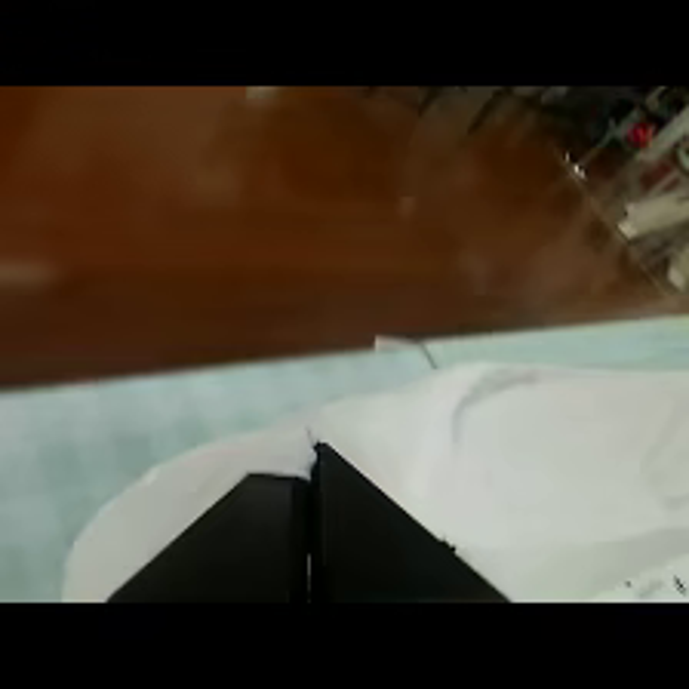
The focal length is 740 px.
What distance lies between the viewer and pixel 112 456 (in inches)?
27.50

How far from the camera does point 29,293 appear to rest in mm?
740

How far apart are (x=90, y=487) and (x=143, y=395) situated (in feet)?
0.390

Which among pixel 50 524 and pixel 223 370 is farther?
pixel 223 370

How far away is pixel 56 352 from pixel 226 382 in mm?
189

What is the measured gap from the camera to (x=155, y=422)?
0.746 meters

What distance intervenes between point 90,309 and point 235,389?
179mm

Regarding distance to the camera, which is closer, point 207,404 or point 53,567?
point 53,567

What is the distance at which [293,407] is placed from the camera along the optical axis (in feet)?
2.866

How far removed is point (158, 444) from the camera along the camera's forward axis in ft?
2.412

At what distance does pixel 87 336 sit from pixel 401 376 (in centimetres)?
44.9

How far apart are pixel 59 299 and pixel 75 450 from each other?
6.82 inches

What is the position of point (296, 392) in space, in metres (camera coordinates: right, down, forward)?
(-0.029, 0.043, 0.891)

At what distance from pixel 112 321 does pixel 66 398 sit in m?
0.120

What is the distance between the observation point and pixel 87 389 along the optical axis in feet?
2.361

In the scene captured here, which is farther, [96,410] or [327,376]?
[327,376]

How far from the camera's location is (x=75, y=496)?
0.657m

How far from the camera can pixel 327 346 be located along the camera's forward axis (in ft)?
3.258

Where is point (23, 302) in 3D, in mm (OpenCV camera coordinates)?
(-294, -53, 728)

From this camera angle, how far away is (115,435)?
2.333ft

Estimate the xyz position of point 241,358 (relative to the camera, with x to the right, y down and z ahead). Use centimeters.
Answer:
(-9.4, 0.2, 87.5)
